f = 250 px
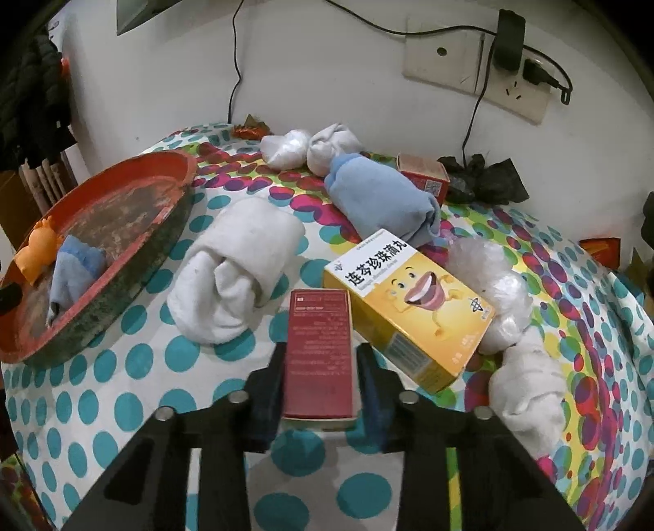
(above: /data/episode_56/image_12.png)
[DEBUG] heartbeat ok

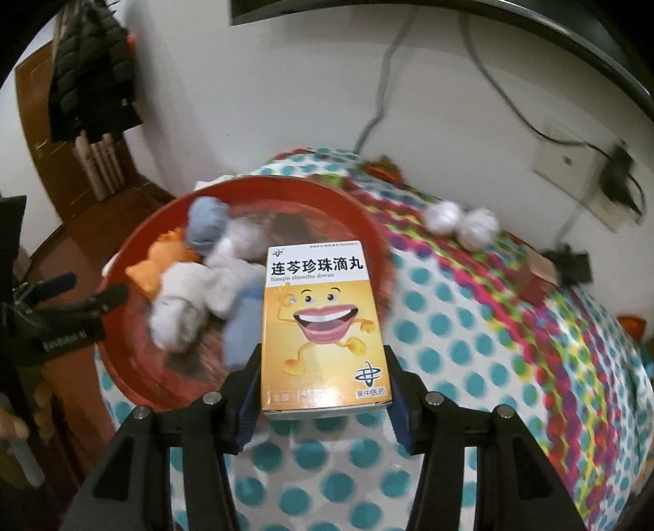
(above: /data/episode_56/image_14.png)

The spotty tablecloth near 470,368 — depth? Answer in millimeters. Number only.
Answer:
194
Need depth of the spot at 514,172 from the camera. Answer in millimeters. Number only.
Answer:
256
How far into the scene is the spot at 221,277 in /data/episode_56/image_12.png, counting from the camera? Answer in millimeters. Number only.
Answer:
116
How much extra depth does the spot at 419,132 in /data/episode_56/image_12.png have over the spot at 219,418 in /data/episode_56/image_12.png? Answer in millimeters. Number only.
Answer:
187
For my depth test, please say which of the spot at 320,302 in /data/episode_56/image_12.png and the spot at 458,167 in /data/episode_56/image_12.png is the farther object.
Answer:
spot at 458,167 in /data/episode_56/image_12.png
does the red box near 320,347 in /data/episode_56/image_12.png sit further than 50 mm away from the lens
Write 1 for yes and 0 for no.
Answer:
1
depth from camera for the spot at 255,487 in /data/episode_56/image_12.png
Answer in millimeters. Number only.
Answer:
84
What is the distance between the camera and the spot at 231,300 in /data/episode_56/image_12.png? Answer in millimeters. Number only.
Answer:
119
